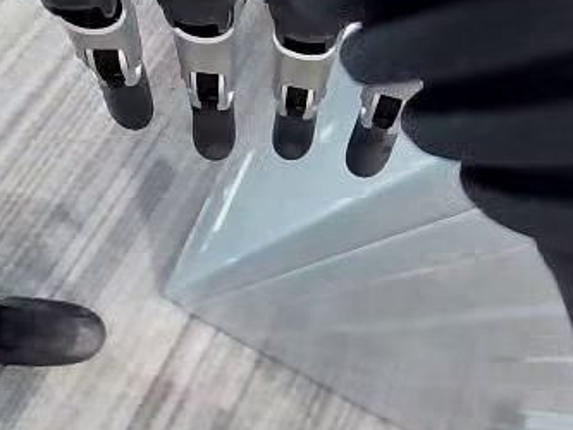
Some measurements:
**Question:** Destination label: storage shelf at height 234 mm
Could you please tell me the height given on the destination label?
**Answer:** The height given on the destination label is 234 mm.

**Question:** how far away is the spot at (345,270) from the camera in this shot
(in centimetres)
**Answer:** Maybe 30.5 centimeters.

**Question:** Can you measure the surface at (369,190) to the surface at (93,148)? (in centimetres)
**Answer:** About 49.3 centimeters apart.

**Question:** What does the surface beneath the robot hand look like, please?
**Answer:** It is a pale greyish surface with a streaky, wood-grain look.

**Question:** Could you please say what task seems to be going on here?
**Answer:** Reaching for a translucent plastic object

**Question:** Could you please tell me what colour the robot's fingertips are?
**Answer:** The robot's fingertips are black.

**Question:** What's the distance between the surface at (363,47) and the spot at (345,270)? (in centimetres)
**Answer:** I'd say 24.4 centimeters.

